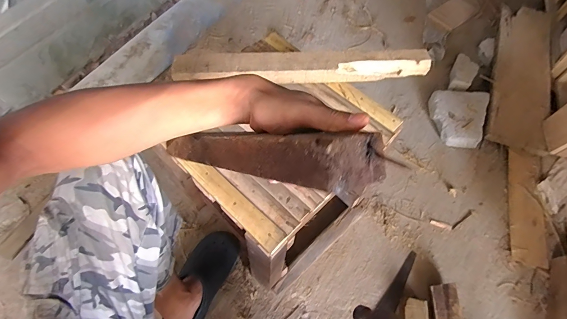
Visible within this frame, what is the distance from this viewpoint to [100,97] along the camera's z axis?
30.5 centimetres

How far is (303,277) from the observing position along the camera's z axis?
863 millimetres

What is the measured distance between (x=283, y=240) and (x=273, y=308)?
1.294 ft

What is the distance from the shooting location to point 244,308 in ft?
2.681

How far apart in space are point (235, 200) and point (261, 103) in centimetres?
29.1

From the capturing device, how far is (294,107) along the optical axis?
0.268 meters

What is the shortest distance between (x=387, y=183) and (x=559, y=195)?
1.621 feet

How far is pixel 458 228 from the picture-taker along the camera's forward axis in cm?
93.5

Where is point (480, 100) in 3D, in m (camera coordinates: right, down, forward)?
(0.674, -0.202, 1.094)

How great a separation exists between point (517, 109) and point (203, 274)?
111.5cm

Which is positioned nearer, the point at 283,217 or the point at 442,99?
the point at 283,217

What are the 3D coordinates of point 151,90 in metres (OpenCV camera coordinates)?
(-0.128, -0.067, 0.311)

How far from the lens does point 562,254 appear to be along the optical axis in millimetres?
892

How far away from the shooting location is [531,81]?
43.72 inches

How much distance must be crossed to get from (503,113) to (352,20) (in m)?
0.703

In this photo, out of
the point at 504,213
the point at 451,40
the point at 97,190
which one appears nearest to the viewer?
the point at 97,190

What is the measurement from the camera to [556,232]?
0.927m

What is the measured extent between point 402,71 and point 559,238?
717 mm

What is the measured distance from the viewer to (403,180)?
100.4 cm

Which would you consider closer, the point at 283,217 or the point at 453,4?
the point at 283,217

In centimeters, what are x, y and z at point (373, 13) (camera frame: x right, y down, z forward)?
(39.9, -64.7, 141.7)

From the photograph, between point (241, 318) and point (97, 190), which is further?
point (241, 318)

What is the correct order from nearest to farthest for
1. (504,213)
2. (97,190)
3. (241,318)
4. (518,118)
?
(97,190) < (241,318) < (504,213) < (518,118)
